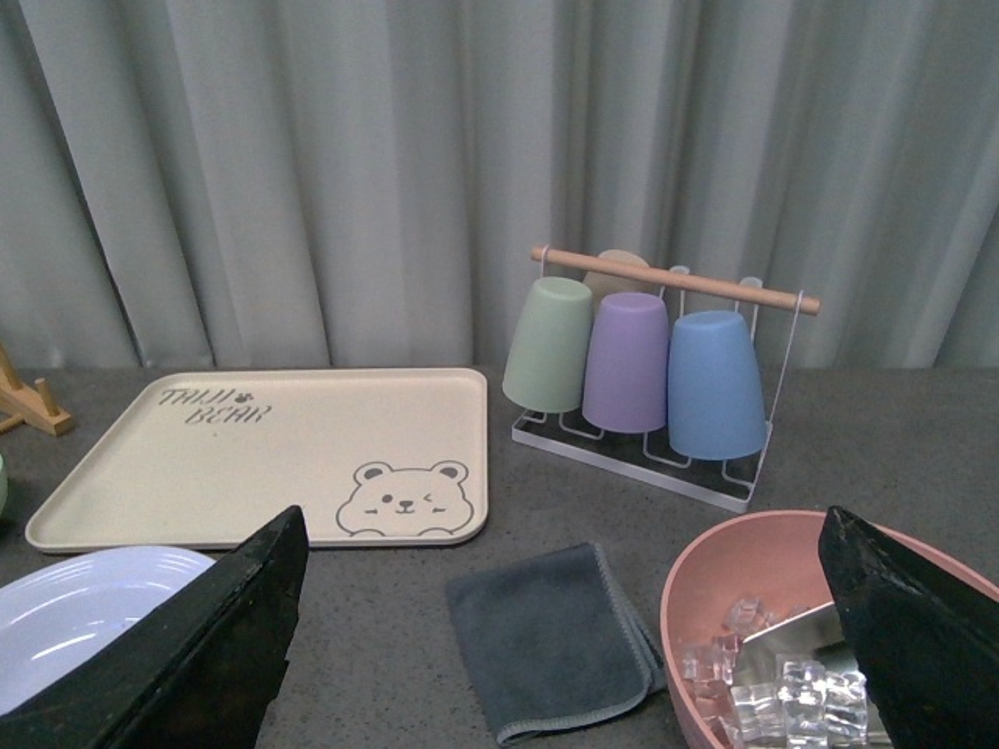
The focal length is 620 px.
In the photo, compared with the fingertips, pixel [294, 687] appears lower.
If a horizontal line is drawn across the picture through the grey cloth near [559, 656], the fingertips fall above it.
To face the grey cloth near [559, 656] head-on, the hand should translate 1.2 inches right and 11.4 inches down.
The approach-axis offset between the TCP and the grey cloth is 7.4 inches.
